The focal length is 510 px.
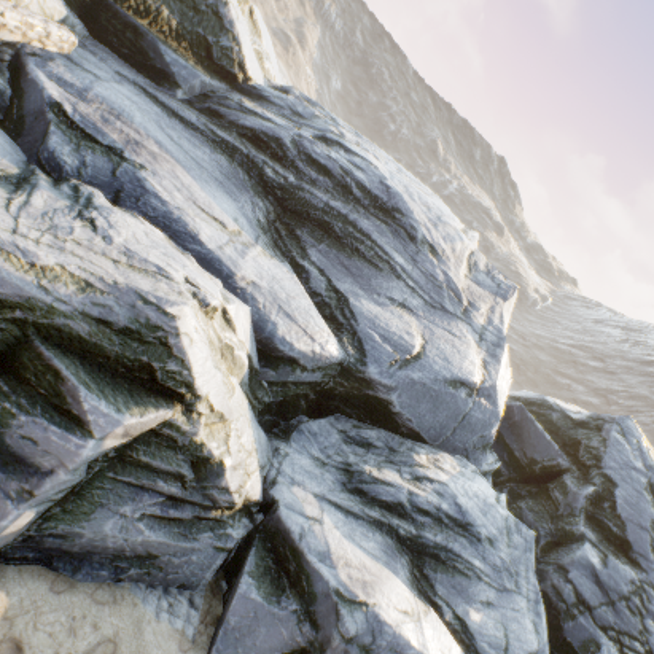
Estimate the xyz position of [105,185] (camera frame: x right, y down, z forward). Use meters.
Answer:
(-4.06, -2.68, 10.08)

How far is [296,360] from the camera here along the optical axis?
10.3 m

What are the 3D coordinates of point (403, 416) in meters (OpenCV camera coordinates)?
(1.88, 2.11, 12.09)

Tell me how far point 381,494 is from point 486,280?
10.1 meters

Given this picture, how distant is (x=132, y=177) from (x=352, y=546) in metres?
8.11

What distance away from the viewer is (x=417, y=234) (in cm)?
1590

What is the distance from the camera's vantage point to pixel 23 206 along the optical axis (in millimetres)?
7238

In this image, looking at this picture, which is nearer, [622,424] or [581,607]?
[581,607]

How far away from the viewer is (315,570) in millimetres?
8162

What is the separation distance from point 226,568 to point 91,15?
15.3 meters

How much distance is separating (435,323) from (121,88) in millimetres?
10217

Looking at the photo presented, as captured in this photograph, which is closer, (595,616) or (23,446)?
(23,446)

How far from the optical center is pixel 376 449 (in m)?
11.7

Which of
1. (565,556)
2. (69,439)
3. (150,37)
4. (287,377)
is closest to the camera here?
(69,439)

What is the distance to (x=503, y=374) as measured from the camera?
48.5 feet

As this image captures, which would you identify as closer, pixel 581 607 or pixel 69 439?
pixel 69 439

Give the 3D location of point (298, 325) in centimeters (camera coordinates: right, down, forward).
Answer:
(-52, -5, 1048)

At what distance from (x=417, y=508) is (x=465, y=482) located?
208 centimetres

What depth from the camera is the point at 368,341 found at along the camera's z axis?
1188 cm

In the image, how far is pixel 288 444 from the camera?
35.6 ft

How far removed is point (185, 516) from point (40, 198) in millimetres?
5017

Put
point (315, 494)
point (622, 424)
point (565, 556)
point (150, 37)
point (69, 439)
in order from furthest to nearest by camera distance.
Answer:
point (622, 424), point (150, 37), point (565, 556), point (315, 494), point (69, 439)

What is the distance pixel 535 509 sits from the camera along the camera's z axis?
598 inches
